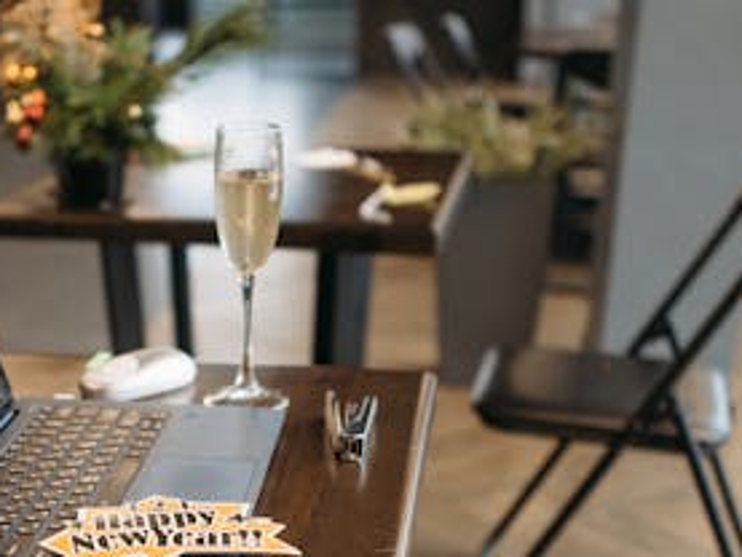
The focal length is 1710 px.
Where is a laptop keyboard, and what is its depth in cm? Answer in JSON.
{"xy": [49, 480], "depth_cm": 103.5}
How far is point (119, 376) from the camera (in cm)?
119.3
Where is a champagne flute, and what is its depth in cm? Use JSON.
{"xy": [247, 234], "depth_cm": 121.9}
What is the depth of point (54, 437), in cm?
109.5
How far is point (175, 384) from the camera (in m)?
1.212
